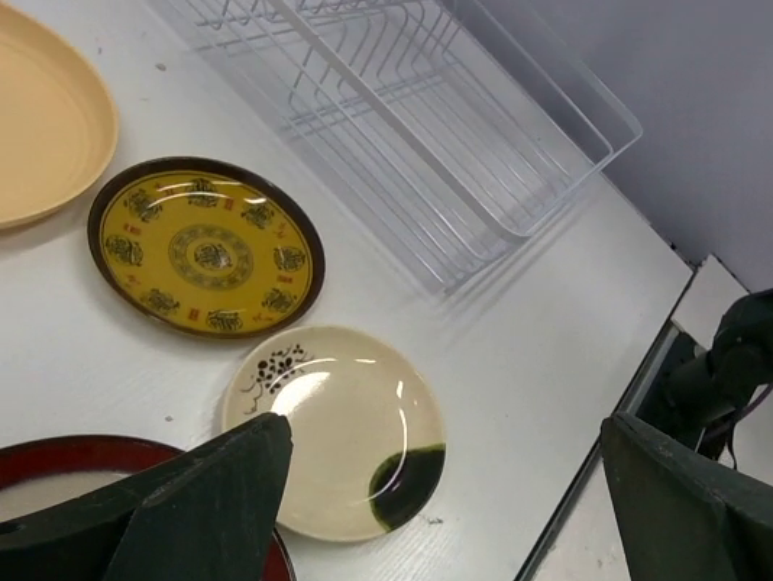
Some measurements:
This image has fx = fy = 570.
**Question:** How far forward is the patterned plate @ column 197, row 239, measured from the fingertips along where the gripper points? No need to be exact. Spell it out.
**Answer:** twenty-three centimetres

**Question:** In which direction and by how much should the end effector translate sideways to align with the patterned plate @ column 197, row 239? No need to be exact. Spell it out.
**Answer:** left by eighteen centimetres

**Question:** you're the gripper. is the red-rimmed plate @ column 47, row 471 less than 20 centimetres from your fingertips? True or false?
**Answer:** false

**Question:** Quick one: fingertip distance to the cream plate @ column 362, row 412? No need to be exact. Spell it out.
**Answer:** twenty-six centimetres

